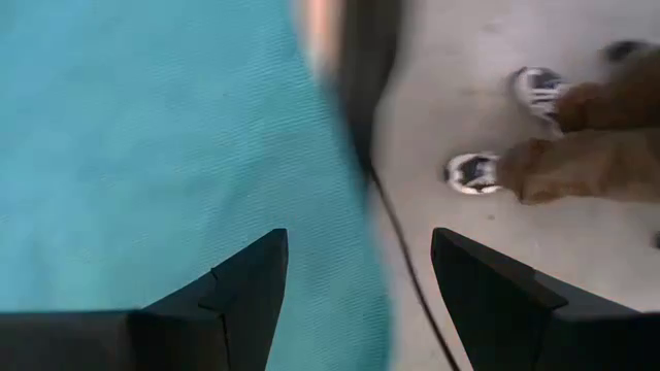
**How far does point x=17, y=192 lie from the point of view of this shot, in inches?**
4.7

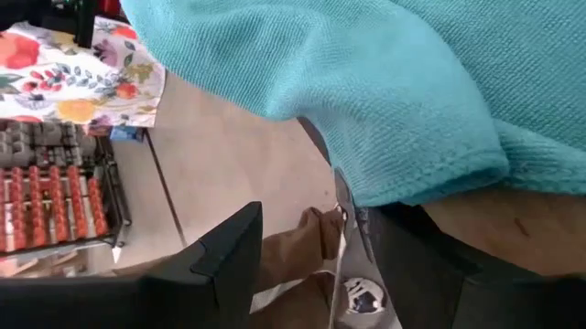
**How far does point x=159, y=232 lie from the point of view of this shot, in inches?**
97.7

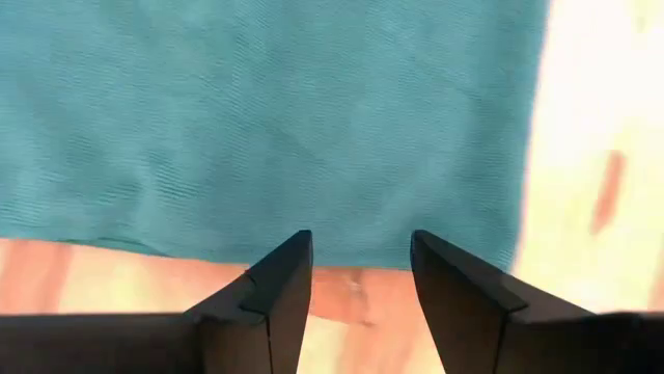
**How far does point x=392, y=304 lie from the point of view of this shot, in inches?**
5.9

